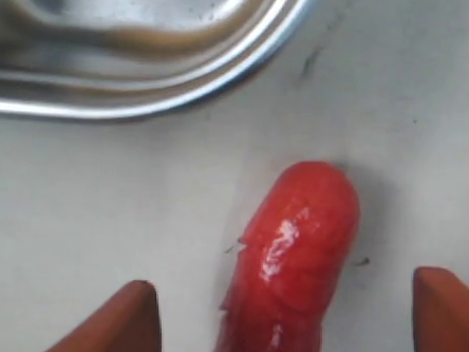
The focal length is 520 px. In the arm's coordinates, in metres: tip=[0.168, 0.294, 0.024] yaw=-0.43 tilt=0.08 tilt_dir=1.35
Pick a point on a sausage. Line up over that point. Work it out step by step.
Sausage: pixel (286, 300)
Where the gripper would land: (290, 304)
Offset right in the image ≈ 0.000 m
Offset up in the image ≈ 0.001 m
Image right, in the arm's axes = (cos(yaw), sin(yaw)) = (cos(-0.43), sin(-0.43)) = (0.909, -0.417)
Image up, in the arm's axes = (-sin(yaw), cos(yaw)) = (0.417, 0.909)
Move = offset right · image right + offset up · image up = 0.000 · (0.909, -0.417) + 0.001 · (0.417, 0.909) = (0.000, 0.001) m
New position = tip + move = (0.168, 0.294) + (0.000, 0.001) = (0.168, 0.295) m
Distance to move = √(0.000² + 0.001²) = 0.001 m
Lined up already (within 0.02 m)? 0.001 < 0.02, so yes
